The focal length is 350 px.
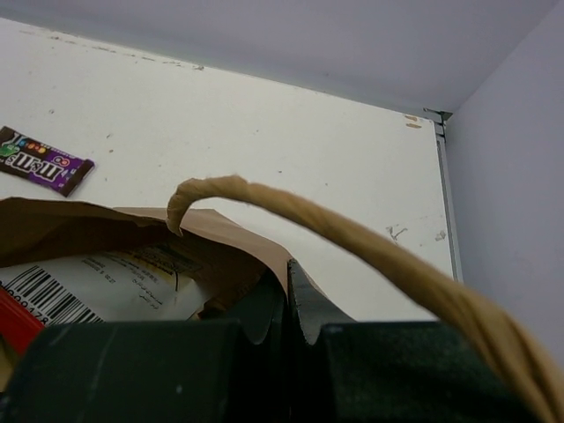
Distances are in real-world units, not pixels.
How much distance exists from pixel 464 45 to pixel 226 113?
0.41 m

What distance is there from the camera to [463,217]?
600 millimetres

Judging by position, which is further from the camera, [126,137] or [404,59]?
[404,59]

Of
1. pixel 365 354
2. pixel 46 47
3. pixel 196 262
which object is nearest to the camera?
pixel 365 354

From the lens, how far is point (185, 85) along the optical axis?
1.880ft

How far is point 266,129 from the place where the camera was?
57.1 centimetres

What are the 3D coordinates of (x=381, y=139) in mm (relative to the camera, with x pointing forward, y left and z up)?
(618, -164, 138)

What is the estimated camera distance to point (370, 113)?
640 millimetres

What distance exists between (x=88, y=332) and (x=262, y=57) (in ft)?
2.17

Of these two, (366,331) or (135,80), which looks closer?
(366,331)

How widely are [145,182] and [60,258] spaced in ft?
1.00

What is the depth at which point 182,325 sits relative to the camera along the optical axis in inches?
1.30

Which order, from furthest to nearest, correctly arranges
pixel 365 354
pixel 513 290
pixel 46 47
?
1. pixel 46 47
2. pixel 513 290
3. pixel 365 354

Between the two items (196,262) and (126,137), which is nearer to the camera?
(196,262)

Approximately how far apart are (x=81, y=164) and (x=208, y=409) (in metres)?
0.52

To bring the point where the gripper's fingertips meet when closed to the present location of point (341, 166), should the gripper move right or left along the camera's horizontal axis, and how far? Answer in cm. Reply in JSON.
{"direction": "right", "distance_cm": 8.8}

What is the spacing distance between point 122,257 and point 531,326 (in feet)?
1.61

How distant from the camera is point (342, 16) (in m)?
0.54

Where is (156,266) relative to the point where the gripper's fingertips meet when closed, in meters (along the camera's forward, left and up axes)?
(0.059, 0.079, -0.012)

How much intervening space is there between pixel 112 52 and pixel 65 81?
0.09 m

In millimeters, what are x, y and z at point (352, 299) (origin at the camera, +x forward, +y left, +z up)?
(479, -88, -113)

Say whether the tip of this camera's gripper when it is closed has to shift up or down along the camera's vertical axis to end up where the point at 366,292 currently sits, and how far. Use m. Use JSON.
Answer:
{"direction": "down", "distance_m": 0.088}

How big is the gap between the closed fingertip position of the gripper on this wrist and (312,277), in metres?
0.34

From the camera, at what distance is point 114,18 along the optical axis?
576 mm

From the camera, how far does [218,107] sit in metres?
0.57

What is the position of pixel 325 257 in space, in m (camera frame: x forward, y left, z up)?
(0.496, -0.052, -0.058)

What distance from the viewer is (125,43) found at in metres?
0.59
